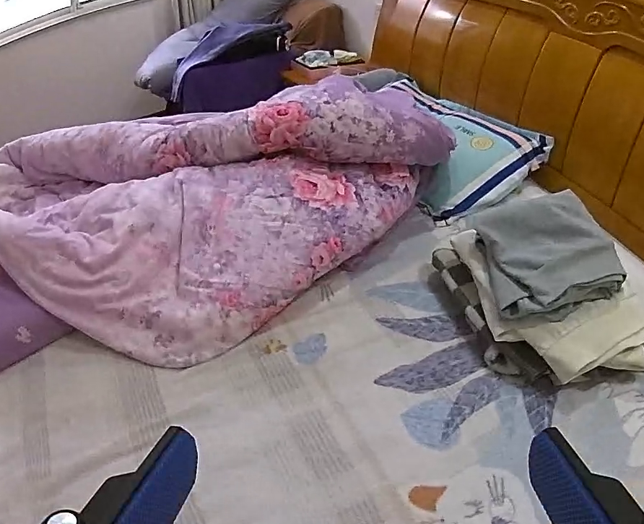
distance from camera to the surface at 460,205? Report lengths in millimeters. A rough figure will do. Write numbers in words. nine hundred forty-four millimetres
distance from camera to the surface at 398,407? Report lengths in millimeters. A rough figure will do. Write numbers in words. five hundred eighty-five millimetres
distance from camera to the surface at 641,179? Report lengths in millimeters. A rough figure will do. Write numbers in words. seven hundred seventy-seven millimetres
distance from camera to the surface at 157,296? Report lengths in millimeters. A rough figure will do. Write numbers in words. six hundred eighty-six millimetres
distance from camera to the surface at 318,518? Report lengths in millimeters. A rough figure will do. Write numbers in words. four hundred sixty millimetres
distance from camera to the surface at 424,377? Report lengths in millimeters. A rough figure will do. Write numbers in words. six hundred twenty-five millimetres
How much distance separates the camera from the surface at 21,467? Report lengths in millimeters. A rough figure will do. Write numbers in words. five hundred four millimetres
